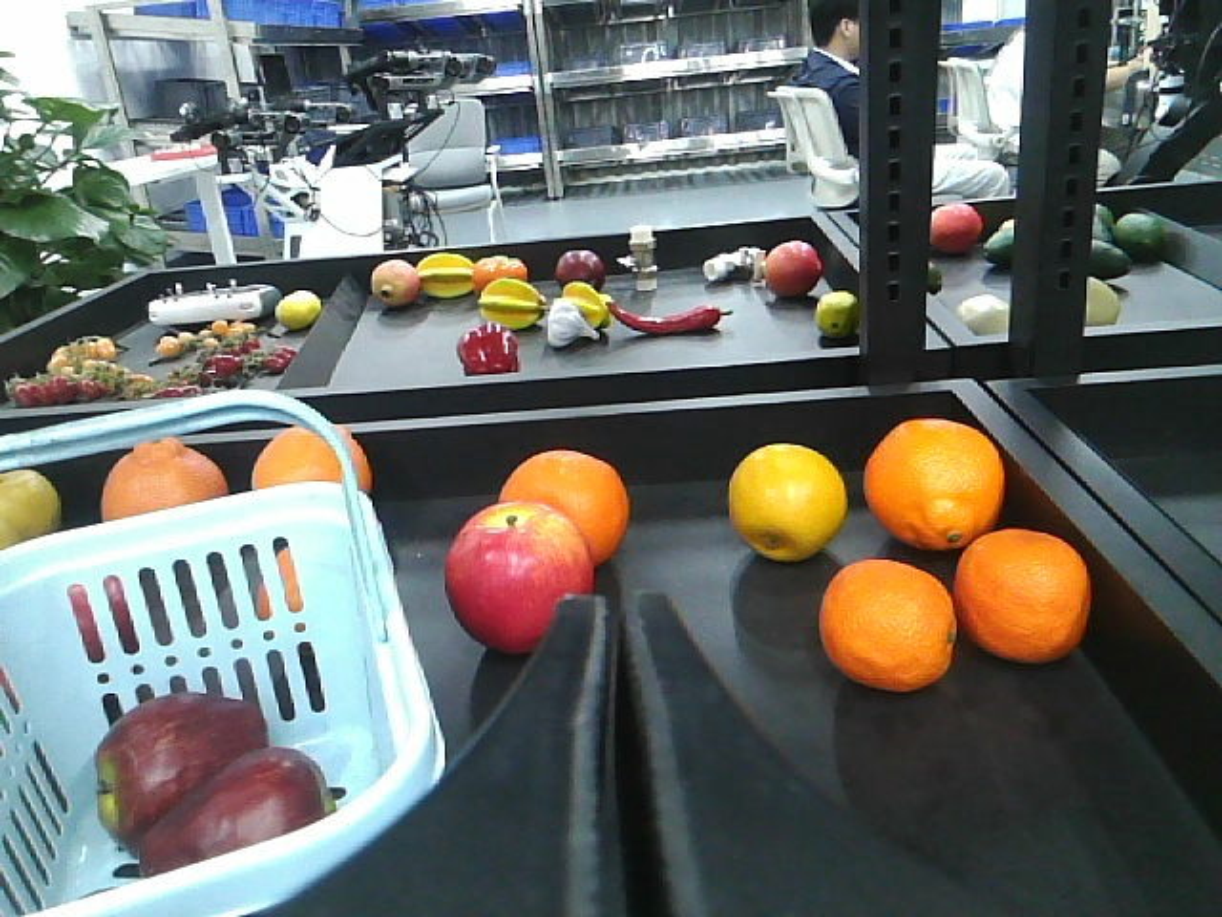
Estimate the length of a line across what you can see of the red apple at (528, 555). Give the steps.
Real size ≈ 9.2 cm
Edge pixels: (461, 624), (566, 518)
Size in pixels = √((566 − 461)² + (624 − 518)²) = 149 px
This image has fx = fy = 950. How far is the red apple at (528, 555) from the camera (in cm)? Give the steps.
Depth = focal length × real size ÷ size in pixels = 950 × 9.2 ÷ 149 = 58.7 cm
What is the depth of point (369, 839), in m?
0.286
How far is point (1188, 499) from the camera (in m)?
0.728
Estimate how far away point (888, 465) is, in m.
0.675
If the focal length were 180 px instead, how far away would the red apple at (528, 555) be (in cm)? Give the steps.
Depth = focal length × real size ÷ size in pixels = 180 × 9.2 ÷ 149 = 11.1 cm
